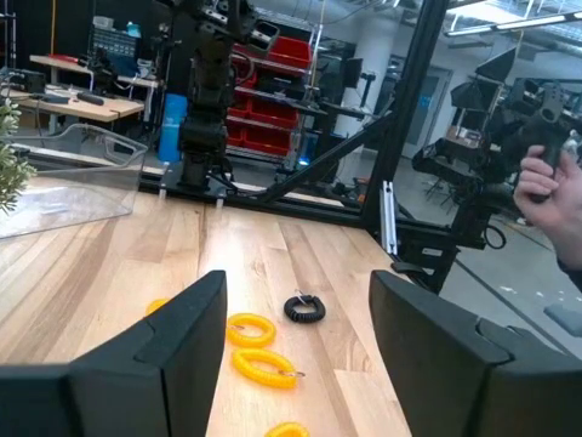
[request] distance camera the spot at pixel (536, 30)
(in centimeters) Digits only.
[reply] 444.5
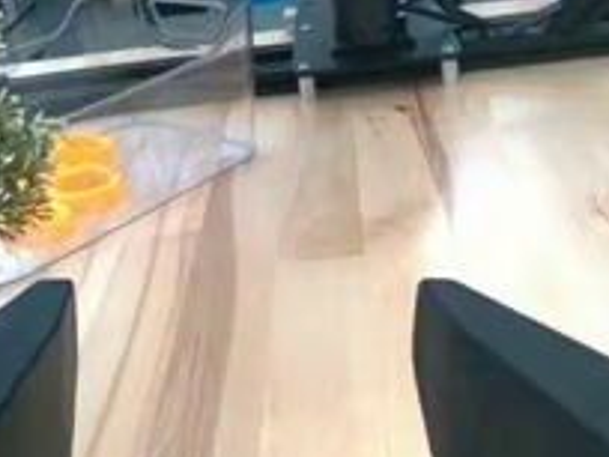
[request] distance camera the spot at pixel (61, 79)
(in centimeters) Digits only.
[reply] 83.4
